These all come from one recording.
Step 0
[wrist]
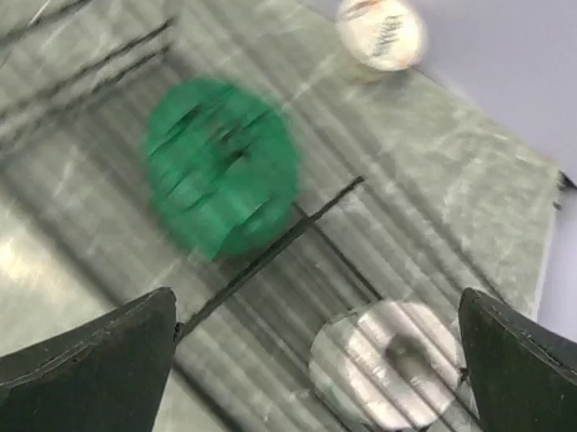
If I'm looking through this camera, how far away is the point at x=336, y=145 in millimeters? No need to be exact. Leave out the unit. 533
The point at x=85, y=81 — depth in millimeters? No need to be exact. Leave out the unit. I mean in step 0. 472
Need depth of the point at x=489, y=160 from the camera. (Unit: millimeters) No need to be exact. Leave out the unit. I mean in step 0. 592
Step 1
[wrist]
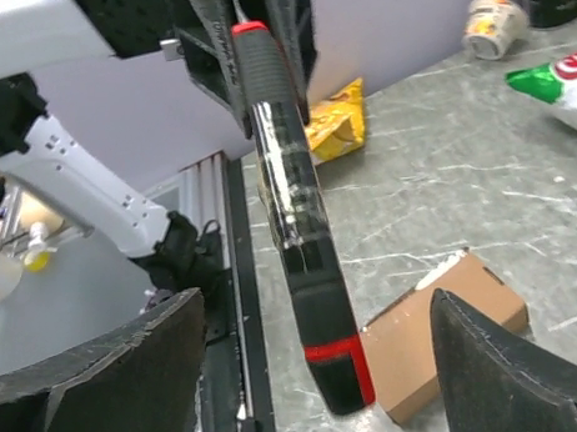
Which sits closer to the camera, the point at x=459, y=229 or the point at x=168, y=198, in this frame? point at x=459, y=229
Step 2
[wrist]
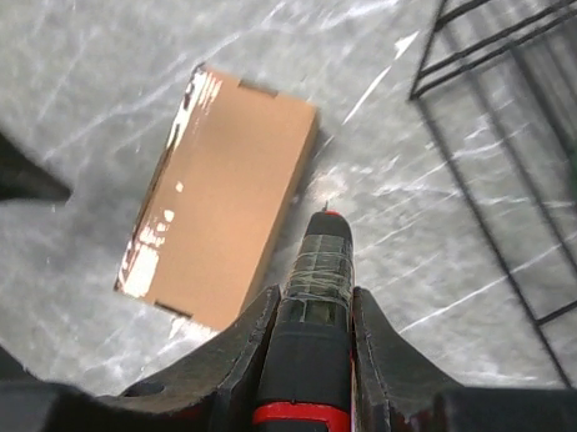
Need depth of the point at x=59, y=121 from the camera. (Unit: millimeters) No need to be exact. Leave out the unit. 451
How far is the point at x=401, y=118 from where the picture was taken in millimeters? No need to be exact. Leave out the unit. 412
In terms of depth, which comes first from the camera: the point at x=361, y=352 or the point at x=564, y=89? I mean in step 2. point at x=361, y=352
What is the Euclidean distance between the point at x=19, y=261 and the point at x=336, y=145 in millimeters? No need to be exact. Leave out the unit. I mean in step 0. 315
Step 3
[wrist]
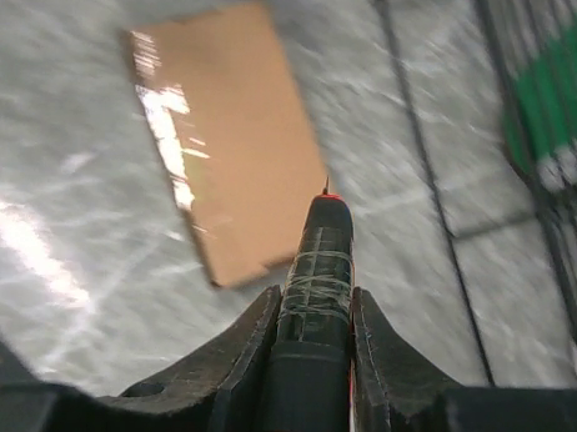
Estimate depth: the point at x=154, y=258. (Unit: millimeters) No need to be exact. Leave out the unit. 372
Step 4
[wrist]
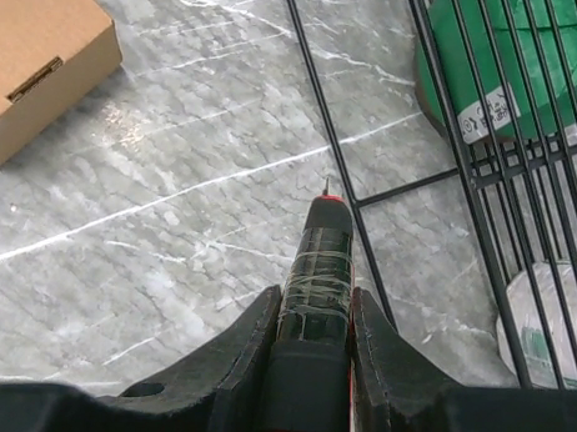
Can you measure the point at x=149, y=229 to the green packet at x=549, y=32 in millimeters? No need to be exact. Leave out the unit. 244
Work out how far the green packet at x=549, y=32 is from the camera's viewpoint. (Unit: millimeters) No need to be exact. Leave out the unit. 236
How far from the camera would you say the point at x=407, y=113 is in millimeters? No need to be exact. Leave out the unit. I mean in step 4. 355
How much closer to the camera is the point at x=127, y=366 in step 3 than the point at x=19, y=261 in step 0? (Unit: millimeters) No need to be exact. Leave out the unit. 56
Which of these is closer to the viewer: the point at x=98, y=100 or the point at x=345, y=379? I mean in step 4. point at x=345, y=379
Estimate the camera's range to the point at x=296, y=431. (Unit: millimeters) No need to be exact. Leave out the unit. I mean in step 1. 562
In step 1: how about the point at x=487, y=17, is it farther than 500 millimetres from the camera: Yes.
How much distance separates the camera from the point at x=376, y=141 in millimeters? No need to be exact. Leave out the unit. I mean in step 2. 412
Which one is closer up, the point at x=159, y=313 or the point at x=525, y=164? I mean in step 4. point at x=525, y=164
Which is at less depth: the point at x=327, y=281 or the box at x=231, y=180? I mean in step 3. point at x=327, y=281
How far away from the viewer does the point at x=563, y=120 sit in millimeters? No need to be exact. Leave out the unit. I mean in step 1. 583
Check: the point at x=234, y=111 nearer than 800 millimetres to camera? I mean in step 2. Yes.
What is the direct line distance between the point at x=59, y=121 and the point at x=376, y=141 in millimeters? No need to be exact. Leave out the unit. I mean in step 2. 277
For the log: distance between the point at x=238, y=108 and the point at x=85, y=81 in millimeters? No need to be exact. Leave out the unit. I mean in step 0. 193
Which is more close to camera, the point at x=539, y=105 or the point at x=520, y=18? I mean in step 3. point at x=539, y=105
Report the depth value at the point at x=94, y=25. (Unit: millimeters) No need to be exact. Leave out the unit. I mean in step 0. 490
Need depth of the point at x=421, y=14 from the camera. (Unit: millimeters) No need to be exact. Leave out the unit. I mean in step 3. 422
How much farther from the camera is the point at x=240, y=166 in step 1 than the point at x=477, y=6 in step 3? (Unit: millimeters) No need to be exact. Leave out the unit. 486
